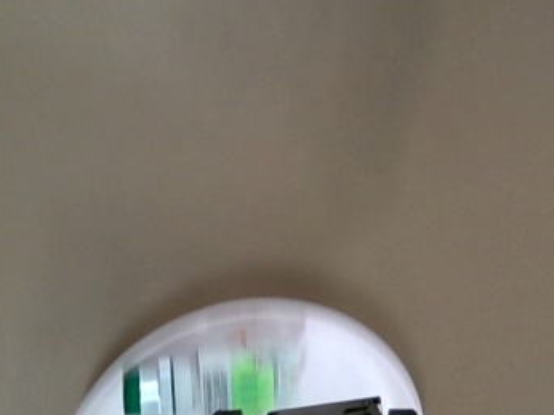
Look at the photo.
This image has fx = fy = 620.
How long would a straight line from the spot at x=420, y=15 to the spot at x=522, y=258 be? (in mm) Digits only.
Answer: 146
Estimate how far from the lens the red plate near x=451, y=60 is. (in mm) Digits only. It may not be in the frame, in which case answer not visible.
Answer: not visible
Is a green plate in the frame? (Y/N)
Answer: N
Do you see a white plate anywhere? (Y/N)
Answer: Y
